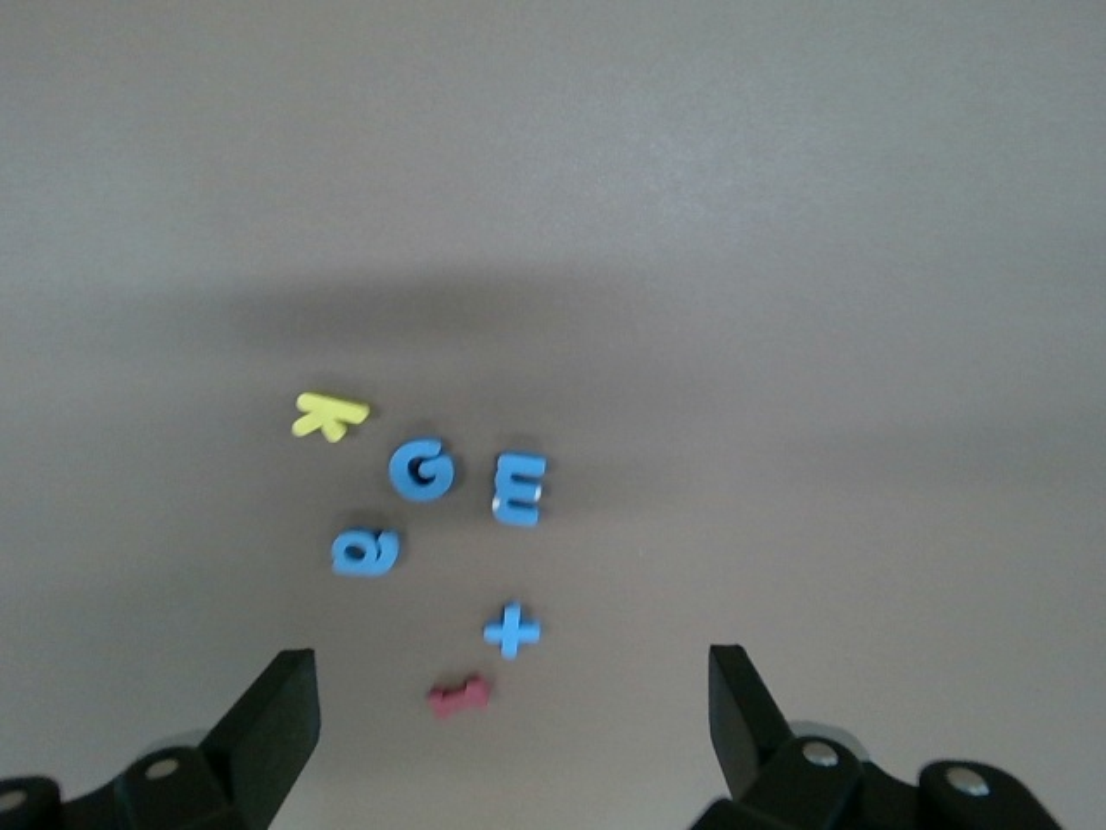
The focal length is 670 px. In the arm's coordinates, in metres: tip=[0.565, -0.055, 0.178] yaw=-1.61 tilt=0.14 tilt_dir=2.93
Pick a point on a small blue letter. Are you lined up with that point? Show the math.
Small blue letter: at (420, 467)
Spot straight below the gripper: (539, 446)
Gap right in the image ~ -0.060 m
Gap up in the image ~ -0.008 m
Image right, in the arm's axes = (cos(yaw), sin(yaw)) = (cos(-1.61), sin(-1.61)) = (-0.039, -0.999)
Image up, in the arm's axes = (-sin(yaw), cos(yaw)) = (0.999, -0.039)
Move = gap right * image right + gap up * image up = -0.060 * (-0.039, -0.999) + (-0.008) * (0.999, -0.039) = (-0.006, 0.060) m
New position = tip + move = (0.565, -0.055) + (-0.006, 0.060) = (0.559, 0.005) m
Length of the move = sqrt((-0.006)**2 + 0.060**2) = 0.060 m
Lined up (within 0.02 m)? 0.060 >= 0.02, so no
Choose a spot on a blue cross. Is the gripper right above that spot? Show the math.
Blue cross: at (512, 632)
Spot straight below the gripper: (539, 446)
Gap right in the image ~ -0.016 m
Gap up in the image ~ -0.103 m
Image right, in the arm's axes = (cos(yaw), sin(yaw)) = (cos(-1.61), sin(-1.61)) = (-0.039, -0.999)
Image up, in the arm's axes = (-sin(yaw), cos(yaw)) = (0.999, -0.039)
Move = gap right * image right + gap up * image up = -0.016 * (-0.039, -0.999) + (-0.103) * (0.999, -0.039) = (-0.102, 0.020) m
New position = tip + move = (0.565, -0.055) + (-0.102, 0.020) = (0.463, -0.035) m
Length of the move = sqrt((-0.102)**2 + 0.020**2) = 0.104 m
Lined up (within 0.02 m)? 0.104 >= 0.02, so no
